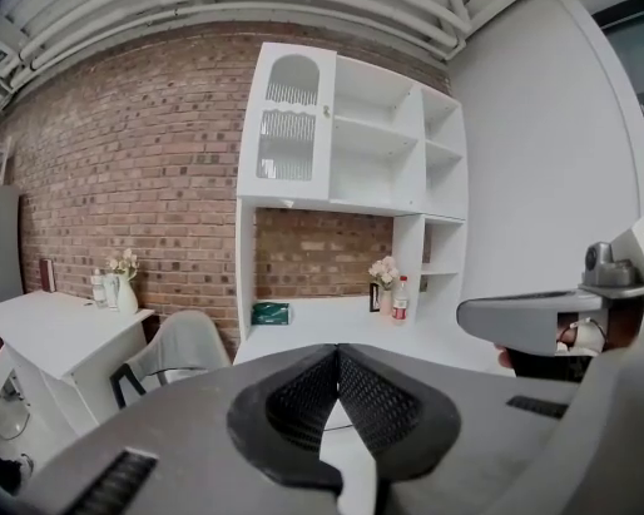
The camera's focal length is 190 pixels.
Of the small red-capped bottle seen at (400, 300) and the point at (419, 352), the more distant from the viewpoint is the small red-capped bottle seen at (400, 300).
Of the point at (262, 112) and the green tissue box seen at (271, 313), the more distant from the viewpoint is the green tissue box seen at (271, 313).
The point at (475, 177) lies at roughly 97.4 centimeters from the camera.
